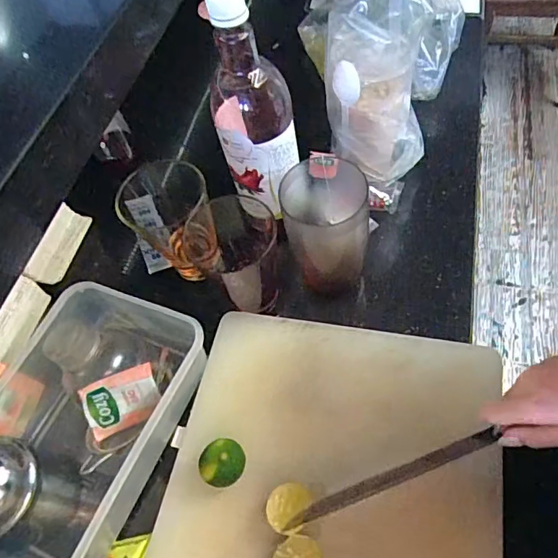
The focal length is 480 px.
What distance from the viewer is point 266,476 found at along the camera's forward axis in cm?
45.9

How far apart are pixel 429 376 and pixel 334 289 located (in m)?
0.15

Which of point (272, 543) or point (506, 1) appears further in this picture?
point (506, 1)

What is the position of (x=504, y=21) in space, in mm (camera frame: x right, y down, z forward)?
(748, -857, 1511)

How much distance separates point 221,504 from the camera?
0.45 metres

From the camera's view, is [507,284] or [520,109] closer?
[507,284]

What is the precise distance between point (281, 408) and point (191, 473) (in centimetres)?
10.2

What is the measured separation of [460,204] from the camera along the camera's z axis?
0.61 m

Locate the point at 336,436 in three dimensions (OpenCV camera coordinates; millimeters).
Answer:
(56, 152, 473)

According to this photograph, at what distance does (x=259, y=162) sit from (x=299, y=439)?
277 mm

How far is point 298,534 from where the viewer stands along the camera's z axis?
42.0 cm

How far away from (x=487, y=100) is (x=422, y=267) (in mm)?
1584

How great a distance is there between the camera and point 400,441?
45.6 centimetres

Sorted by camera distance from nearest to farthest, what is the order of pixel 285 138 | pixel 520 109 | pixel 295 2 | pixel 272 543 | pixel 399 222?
1. pixel 272 543
2. pixel 285 138
3. pixel 399 222
4. pixel 295 2
5. pixel 520 109

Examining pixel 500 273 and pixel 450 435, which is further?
pixel 500 273

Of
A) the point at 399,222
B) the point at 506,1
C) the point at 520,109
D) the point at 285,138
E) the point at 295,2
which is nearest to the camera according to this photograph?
the point at 285,138

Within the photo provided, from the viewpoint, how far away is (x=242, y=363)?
522 millimetres

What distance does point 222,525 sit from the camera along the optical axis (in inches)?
17.29

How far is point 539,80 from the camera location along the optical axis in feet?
6.14

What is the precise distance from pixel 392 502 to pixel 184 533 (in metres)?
0.18

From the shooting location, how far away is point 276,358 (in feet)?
1.71

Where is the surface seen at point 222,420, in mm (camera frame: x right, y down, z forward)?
(-55, 139, 492)

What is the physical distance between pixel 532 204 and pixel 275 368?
4.519ft
